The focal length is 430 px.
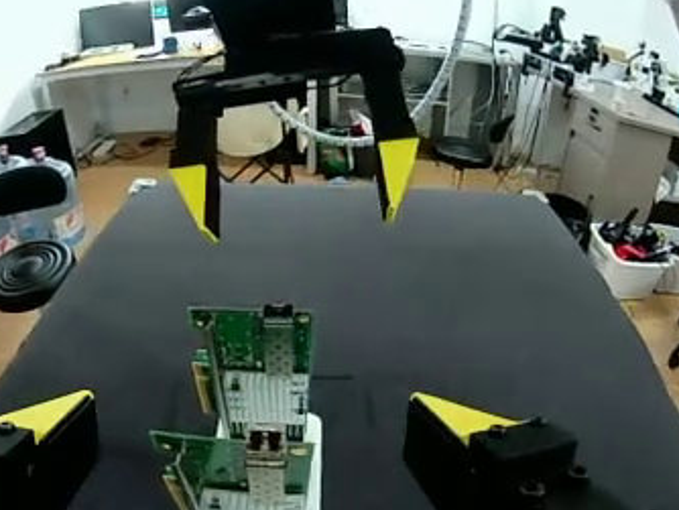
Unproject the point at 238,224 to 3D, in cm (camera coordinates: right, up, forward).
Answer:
(-13.5, 4.1, 56.3)

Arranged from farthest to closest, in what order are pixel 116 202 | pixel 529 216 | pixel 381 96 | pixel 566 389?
1. pixel 116 202
2. pixel 529 216
3. pixel 566 389
4. pixel 381 96

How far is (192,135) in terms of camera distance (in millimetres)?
217

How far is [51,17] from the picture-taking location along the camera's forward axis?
209.7 cm

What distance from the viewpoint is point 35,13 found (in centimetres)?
192.2

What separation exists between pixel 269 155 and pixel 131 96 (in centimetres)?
150.9

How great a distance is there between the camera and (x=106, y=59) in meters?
2.195

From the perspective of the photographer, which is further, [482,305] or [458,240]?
[458,240]

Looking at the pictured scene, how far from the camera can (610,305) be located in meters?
0.462

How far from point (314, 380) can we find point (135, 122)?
3.195 m

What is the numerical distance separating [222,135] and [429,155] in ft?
5.169

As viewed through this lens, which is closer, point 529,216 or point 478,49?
point 529,216

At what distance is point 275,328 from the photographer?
20.8cm

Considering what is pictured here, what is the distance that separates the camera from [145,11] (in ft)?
7.965

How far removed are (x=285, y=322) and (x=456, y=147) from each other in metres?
1.989

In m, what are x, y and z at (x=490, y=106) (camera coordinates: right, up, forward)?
(0.947, 0.867, 2.369)

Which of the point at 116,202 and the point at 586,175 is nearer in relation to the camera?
the point at 586,175

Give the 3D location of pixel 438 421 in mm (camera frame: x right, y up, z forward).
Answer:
(25, -39, 95)

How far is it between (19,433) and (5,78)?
9.122 feet

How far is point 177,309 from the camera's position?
419 millimetres

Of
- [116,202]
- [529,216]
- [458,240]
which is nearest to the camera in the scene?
[458,240]

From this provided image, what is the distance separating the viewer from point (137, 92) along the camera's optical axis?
2.783 meters

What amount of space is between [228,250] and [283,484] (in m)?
0.378
